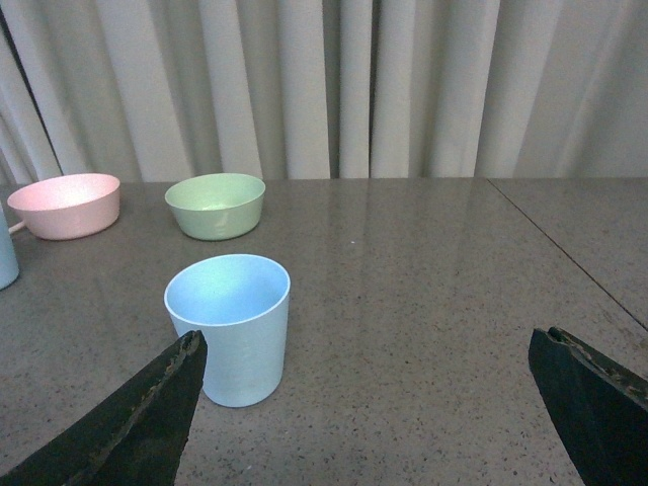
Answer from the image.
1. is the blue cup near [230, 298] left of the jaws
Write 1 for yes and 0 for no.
1
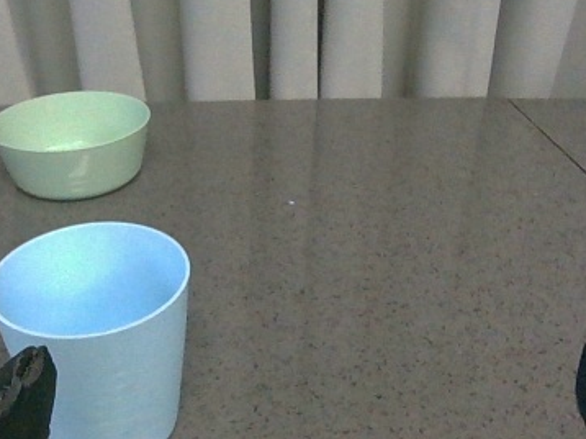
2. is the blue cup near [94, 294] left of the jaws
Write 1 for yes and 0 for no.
1
